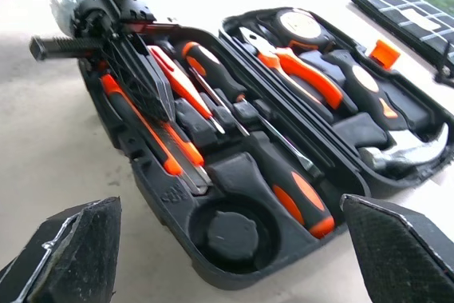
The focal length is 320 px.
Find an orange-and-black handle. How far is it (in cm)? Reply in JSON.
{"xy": [293, 191], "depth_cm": 22.1}
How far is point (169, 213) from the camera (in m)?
0.198
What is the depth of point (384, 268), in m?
0.077
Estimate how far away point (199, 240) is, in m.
0.197
